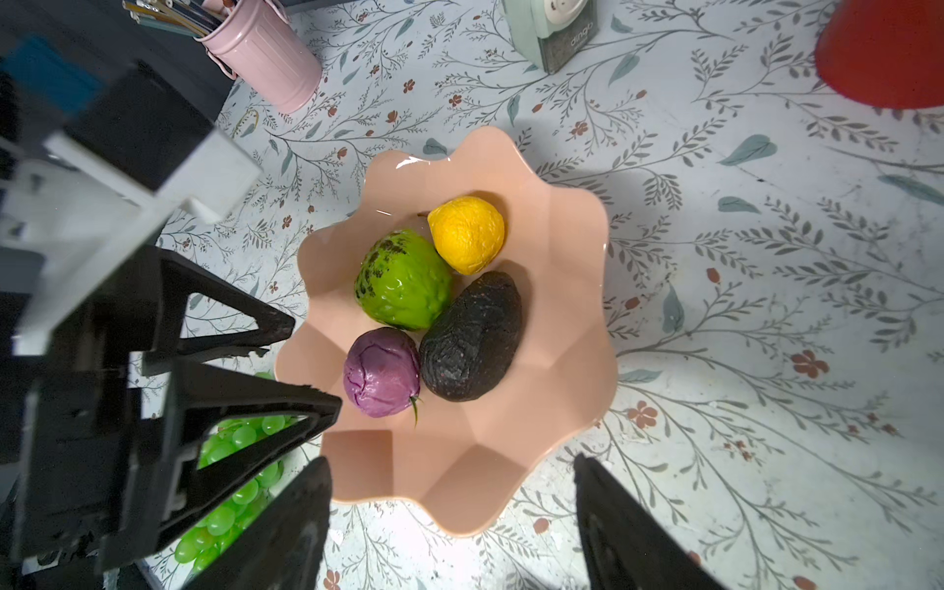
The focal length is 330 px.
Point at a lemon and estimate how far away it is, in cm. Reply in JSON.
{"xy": [467, 224], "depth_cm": 22.7}
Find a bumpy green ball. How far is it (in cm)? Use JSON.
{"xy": [404, 279], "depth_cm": 22.3}
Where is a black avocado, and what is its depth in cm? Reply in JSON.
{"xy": [473, 337], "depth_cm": 20.7}
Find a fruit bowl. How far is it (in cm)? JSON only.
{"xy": [454, 461], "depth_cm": 21.4}
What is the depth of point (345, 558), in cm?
26.3
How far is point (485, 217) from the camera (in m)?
0.231
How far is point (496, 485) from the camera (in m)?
0.182
